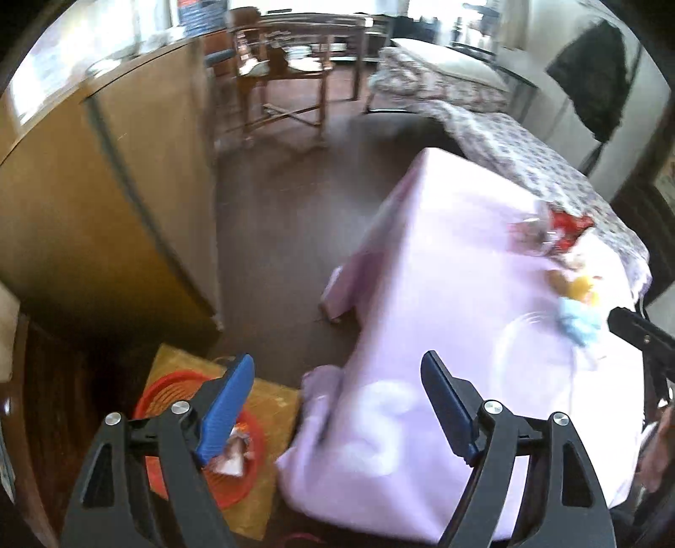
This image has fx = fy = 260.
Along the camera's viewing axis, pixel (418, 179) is 32.6 centimeters out.
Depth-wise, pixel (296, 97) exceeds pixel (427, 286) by 142.0 centimeters.
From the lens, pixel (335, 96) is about 167.6 centimeters away.
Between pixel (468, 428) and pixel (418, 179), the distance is 33.2 centimeters.
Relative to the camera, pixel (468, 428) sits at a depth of 6.5 centimeters.
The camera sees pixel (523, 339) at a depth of 20.6 centimeters.
